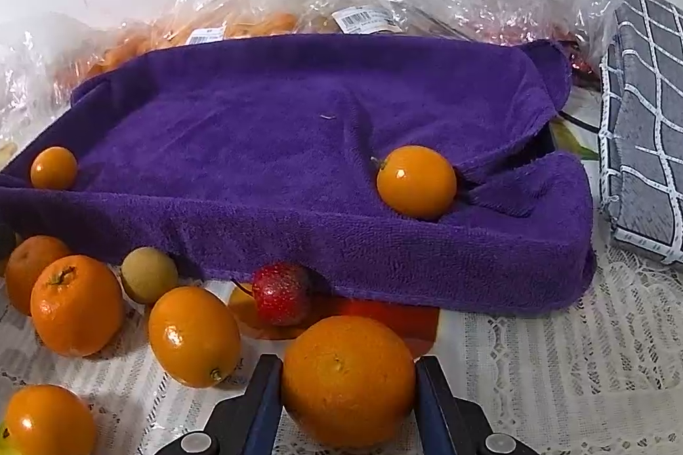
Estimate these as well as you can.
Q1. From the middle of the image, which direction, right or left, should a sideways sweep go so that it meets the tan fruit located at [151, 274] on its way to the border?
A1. left

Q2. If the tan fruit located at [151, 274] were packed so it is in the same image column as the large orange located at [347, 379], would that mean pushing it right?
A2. yes

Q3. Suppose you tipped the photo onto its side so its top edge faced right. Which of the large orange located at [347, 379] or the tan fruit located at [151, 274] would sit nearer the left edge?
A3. the large orange

